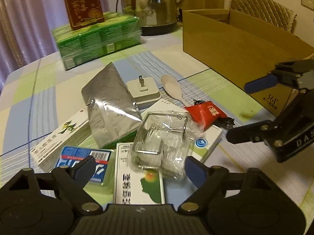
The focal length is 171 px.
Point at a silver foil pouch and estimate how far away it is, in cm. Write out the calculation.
Pixel: (106, 104)
Edges: (88, 117), (129, 93)
Size in the image = √((129 - 88)² + (117 - 93)²) = 48 px
Actual size ≈ 7.8 cm
Distance = focal length · actual size / size in the image = 171 · 7.8 / 48 = 27.8 cm
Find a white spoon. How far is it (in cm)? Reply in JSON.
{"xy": [172, 86], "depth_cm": 34.1}
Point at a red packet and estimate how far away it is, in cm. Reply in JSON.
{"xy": [206, 113], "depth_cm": 23.4}
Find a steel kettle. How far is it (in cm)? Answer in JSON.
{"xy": [150, 6], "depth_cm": 53.1}
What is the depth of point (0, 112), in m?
0.36
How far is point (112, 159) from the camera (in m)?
0.22
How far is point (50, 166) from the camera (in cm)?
23.5
